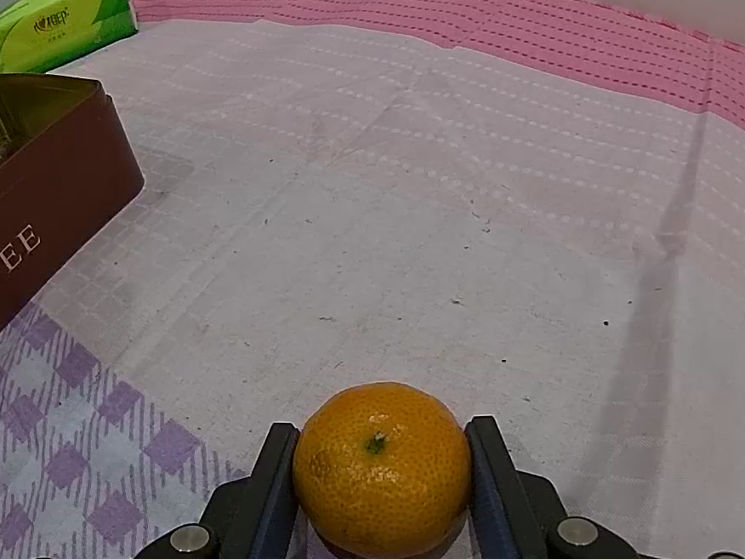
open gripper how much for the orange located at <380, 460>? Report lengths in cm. Roughly 3.5 cm.
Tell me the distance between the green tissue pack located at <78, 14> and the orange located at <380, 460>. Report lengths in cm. The distance is about 42.5 cm.
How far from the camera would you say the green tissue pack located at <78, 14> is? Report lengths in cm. Close to 32.1 cm.
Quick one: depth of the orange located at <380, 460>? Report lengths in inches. 3.7 in or so.
